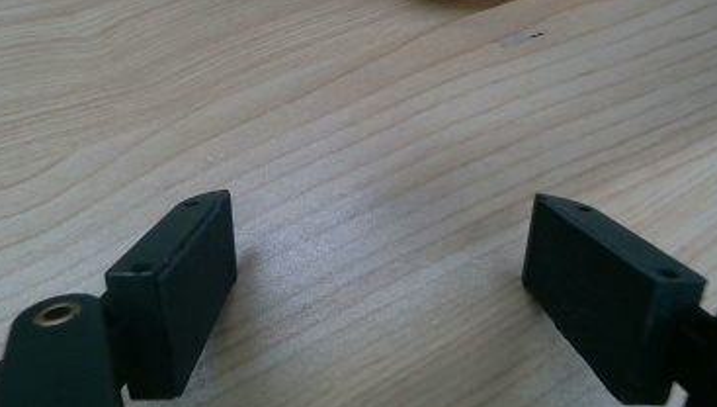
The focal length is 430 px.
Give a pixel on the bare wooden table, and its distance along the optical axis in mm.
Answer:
[219, 79], 133 mm

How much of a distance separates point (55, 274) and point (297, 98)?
0.081m

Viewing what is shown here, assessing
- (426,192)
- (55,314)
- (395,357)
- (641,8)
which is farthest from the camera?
(641,8)

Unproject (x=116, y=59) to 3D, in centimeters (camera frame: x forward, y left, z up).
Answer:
(13.5, 8.0, 4.7)

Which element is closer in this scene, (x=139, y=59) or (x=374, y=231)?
(x=374, y=231)

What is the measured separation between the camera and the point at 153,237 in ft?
0.235

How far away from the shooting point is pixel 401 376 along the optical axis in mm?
95

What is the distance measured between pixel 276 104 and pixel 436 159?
51 millimetres

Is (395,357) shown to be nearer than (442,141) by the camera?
Yes

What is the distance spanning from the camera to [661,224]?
0.379 ft

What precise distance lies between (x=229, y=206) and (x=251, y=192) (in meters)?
0.026

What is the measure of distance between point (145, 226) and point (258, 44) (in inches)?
2.81

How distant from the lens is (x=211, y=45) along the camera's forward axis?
14.0 centimetres

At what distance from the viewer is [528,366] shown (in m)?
0.097

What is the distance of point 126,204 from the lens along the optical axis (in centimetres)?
11.1

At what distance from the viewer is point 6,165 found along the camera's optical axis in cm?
11.4

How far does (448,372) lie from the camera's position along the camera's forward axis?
0.315 feet

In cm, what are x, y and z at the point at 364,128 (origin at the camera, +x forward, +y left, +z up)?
(12.6, -0.2, 2.2)
